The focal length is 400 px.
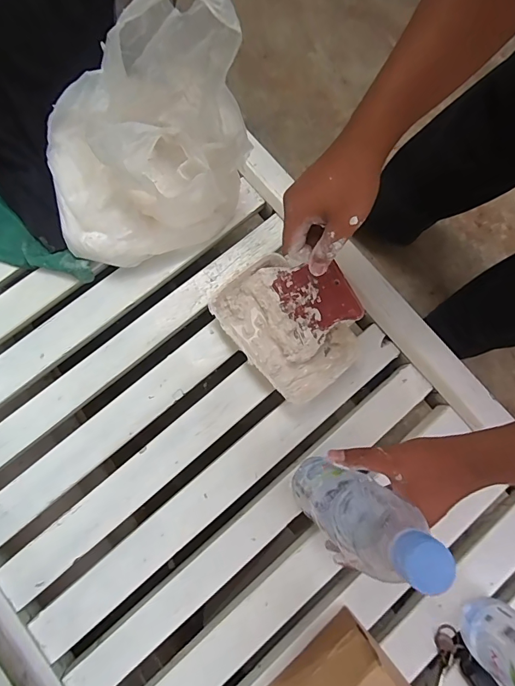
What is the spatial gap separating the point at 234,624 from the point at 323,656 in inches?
4.04

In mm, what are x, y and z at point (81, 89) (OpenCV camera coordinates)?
(-212, -305, 441)

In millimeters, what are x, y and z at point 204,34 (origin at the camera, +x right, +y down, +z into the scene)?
(-55, -311, 377)

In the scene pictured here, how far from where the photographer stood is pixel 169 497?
19.49 inches

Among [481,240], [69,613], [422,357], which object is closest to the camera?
[69,613]

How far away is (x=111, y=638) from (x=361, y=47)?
136.8cm

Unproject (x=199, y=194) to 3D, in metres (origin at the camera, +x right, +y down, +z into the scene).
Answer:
(-0.068, -0.171, 0.441)

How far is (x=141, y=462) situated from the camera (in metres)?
0.486

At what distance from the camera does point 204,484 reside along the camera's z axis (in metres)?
0.491

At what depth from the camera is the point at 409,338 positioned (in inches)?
21.42

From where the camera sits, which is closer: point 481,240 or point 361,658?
point 361,658

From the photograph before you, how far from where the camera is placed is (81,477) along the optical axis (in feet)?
1.562

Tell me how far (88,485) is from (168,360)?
6.92 inches

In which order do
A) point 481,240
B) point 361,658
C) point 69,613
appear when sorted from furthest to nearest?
point 481,240
point 69,613
point 361,658

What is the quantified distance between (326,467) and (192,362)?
196 millimetres

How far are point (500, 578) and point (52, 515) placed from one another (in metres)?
0.530

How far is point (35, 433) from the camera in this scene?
47.1 centimetres

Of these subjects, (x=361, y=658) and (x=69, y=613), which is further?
(x=69, y=613)

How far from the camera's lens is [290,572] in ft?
1.625

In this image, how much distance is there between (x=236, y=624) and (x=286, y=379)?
0.911 feet

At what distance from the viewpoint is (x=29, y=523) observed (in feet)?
1.518

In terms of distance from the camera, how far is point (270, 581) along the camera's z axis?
1.614 ft
